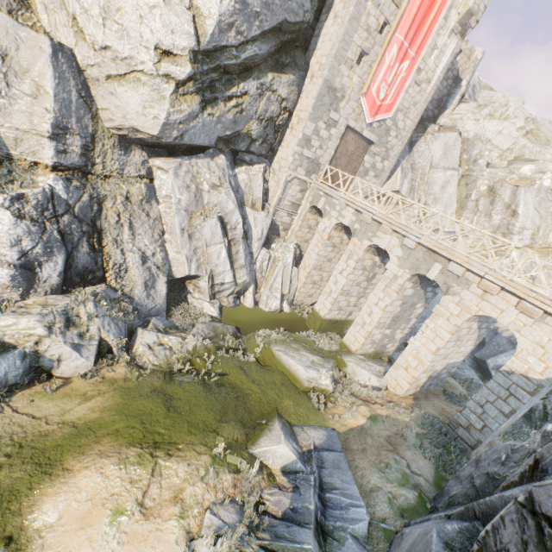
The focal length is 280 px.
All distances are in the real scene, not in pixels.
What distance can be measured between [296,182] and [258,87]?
5.84 m

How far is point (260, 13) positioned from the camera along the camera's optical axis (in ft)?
42.8

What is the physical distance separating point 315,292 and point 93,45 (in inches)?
690

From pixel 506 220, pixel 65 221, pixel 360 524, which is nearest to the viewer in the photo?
pixel 360 524

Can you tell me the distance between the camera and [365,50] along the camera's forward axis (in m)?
16.0

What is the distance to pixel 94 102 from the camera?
1244cm

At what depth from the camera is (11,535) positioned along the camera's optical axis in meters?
5.66

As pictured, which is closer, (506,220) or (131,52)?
(131,52)

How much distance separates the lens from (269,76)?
1538 cm

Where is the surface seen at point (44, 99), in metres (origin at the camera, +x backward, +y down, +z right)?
(-10.67, -6.82, -8.95)

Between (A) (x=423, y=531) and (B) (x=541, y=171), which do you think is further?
(B) (x=541, y=171)

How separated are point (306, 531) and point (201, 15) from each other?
59.5 feet

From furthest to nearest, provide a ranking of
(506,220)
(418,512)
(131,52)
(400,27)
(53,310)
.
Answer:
(506,220), (400,27), (131,52), (53,310), (418,512)

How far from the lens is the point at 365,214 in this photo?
601 inches

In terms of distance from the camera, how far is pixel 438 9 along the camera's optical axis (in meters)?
16.6

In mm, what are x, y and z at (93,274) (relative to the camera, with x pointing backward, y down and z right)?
(-11719, -55, -7745)

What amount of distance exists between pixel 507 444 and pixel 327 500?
201 inches

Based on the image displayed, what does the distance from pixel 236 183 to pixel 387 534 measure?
54.3ft

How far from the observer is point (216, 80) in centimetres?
1370

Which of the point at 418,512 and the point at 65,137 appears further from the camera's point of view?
the point at 65,137

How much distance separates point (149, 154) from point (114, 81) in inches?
125

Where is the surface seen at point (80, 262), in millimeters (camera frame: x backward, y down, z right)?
(-11312, -548, -8007)

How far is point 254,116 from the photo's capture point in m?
16.1
